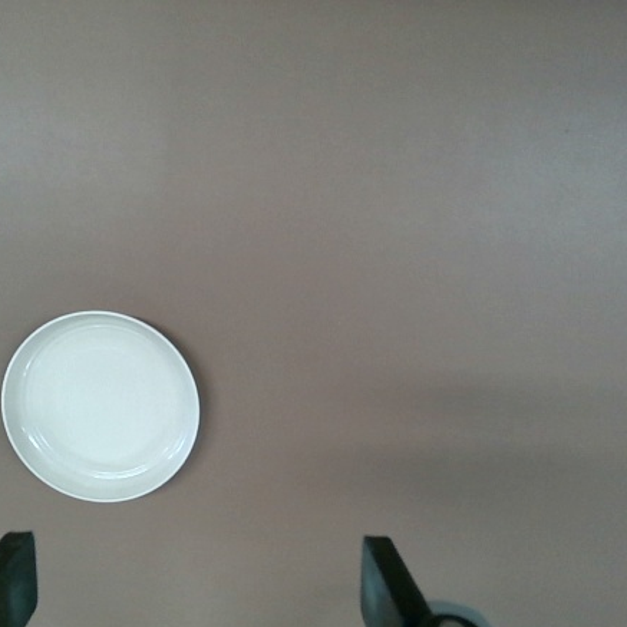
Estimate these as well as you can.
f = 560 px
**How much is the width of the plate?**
About 0.20 m across.

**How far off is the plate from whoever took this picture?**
It's 0.57 m away.

